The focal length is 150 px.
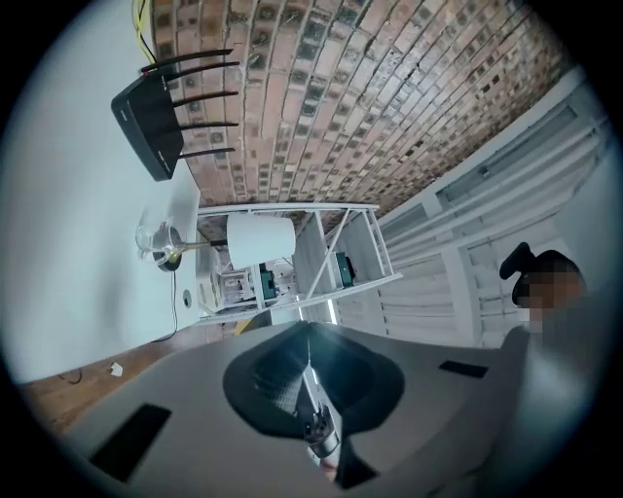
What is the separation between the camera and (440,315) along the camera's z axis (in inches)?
65.52

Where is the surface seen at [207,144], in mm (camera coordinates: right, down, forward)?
(-436, -437, 484)

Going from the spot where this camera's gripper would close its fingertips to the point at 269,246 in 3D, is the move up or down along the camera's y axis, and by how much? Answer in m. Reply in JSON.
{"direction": "up", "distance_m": 0.051}

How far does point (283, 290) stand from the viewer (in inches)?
57.42

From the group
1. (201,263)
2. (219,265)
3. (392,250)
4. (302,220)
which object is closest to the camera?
(201,263)

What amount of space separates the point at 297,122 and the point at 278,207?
58.6 cm

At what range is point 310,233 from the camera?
134.7cm

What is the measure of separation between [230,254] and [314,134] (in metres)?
0.623

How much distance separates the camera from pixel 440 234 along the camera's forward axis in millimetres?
1358

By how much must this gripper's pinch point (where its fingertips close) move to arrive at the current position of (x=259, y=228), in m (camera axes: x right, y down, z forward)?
(-0.155, -0.106, 0.311)

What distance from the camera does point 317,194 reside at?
42.02 inches

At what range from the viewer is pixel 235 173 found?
697mm

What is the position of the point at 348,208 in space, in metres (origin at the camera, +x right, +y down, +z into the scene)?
(0.329, -0.319, 1.218)

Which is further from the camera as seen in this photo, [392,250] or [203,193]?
[392,250]

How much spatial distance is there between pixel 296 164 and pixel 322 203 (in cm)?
42.7

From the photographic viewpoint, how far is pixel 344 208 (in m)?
1.222

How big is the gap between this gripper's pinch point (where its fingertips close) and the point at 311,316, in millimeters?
5675

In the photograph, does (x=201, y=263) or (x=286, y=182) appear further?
(x=201, y=263)

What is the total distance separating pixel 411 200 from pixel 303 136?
4.807 ft

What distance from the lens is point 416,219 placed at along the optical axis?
74.94 inches

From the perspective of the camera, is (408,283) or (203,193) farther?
(408,283)

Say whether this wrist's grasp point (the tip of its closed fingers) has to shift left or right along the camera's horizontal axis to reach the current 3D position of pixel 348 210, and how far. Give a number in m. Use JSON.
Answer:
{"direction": "right", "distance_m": 0.317}

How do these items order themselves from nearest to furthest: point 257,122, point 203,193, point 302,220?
point 257,122 → point 203,193 → point 302,220

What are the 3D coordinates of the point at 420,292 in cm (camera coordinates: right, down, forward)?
(181.7, 76.7, 203.5)

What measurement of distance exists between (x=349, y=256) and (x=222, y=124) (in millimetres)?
1566

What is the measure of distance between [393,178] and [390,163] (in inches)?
8.09

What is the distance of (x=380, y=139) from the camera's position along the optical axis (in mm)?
647
